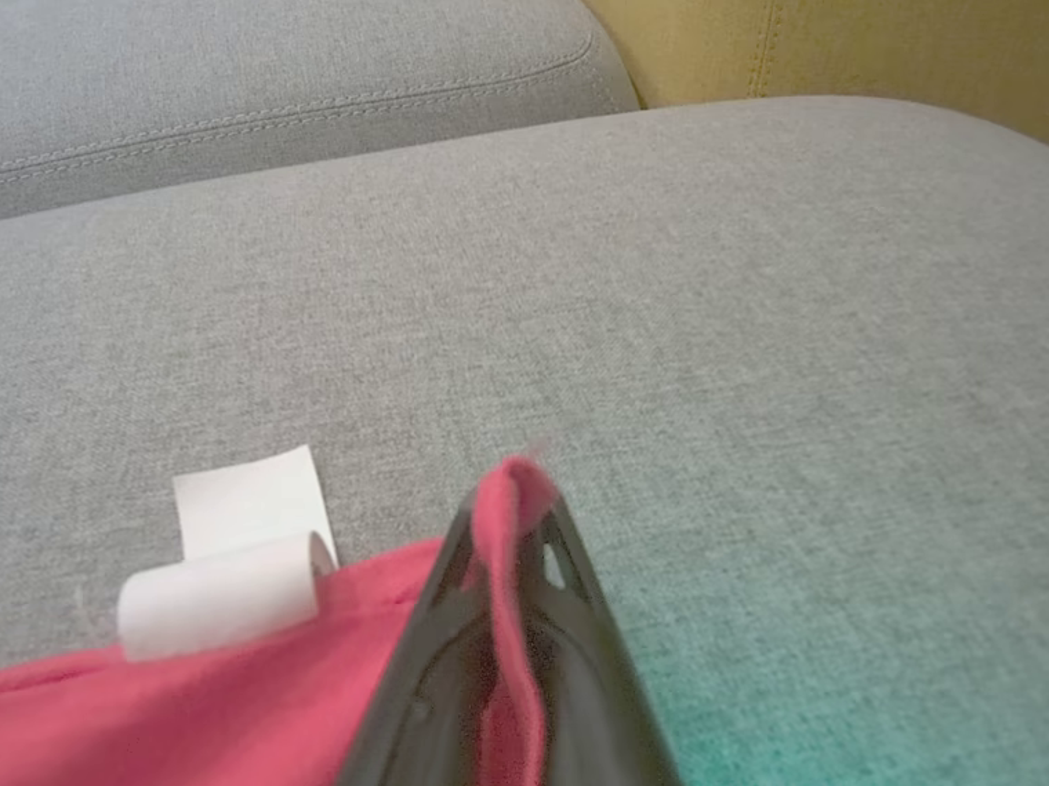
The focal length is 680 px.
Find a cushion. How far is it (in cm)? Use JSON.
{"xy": [167, 40], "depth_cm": 38.2}
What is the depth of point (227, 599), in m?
0.096
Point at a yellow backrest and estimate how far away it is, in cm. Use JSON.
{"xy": [1002, 10], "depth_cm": 33.0}
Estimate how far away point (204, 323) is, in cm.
16.5
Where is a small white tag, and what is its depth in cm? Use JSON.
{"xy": [247, 502], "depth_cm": 12.4}
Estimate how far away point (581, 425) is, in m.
0.136
